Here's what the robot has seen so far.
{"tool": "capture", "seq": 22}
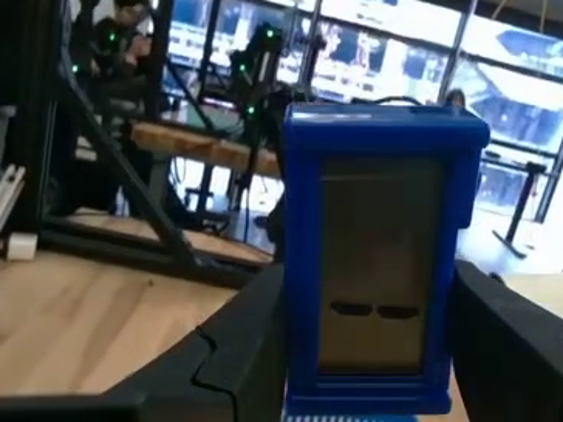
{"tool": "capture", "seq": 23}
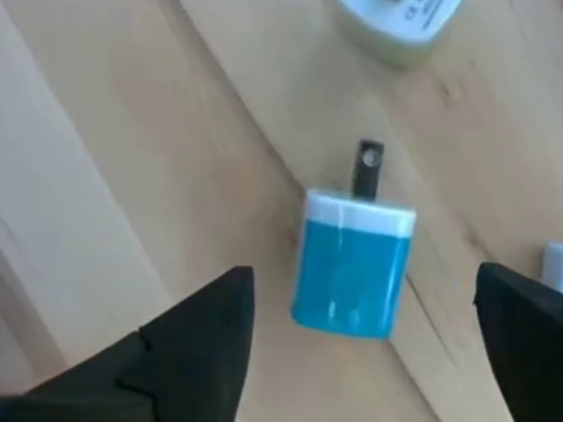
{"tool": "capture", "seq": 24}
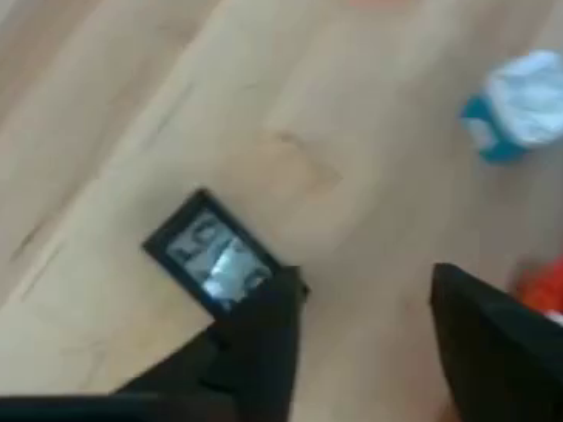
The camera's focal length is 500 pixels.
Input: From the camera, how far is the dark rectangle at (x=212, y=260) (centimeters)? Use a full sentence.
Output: Relative to the camera, the dark rectangle at (x=212, y=260) sits at a depth of 20.9 centimetres.
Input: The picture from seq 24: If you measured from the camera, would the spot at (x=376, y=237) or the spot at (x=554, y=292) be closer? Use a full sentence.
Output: For the spot at (x=376, y=237) versus the spot at (x=554, y=292), closer to the camera is the spot at (x=554, y=292).
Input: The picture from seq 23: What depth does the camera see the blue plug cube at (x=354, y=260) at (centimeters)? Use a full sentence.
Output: Relative to the camera, the blue plug cube at (x=354, y=260) sits at a depth of 12.9 centimetres.
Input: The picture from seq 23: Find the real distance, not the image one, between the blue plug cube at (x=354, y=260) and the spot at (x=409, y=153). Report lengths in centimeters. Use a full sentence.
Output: From the blue plug cube at (x=354, y=260) to the spot at (x=409, y=153) it is 4.3 centimetres.
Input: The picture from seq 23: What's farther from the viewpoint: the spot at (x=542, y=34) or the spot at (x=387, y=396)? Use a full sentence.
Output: Of the spot at (x=542, y=34) and the spot at (x=387, y=396), the one farther from the camera is the spot at (x=387, y=396).
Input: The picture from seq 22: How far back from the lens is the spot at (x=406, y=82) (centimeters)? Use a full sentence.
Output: The distance from the camera to the spot at (x=406, y=82) is 416.0 centimetres.
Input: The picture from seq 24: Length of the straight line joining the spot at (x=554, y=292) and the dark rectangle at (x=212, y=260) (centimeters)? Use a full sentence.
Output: A straight line from the spot at (x=554, y=292) to the dark rectangle at (x=212, y=260) would be 12.9 centimetres long.
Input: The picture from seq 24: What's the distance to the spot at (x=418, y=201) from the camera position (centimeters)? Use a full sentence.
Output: In camera coordinates, the spot at (x=418, y=201) has a depth of 22.4 centimetres.
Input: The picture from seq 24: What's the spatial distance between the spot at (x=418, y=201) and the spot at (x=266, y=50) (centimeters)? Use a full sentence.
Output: The real-world distance between the spot at (x=418, y=201) and the spot at (x=266, y=50) is approximately 9.8 centimetres.
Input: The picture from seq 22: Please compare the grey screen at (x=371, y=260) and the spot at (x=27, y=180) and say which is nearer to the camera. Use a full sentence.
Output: Of the grey screen at (x=371, y=260) and the spot at (x=27, y=180), the lower depth value goes to the grey screen at (x=371, y=260).
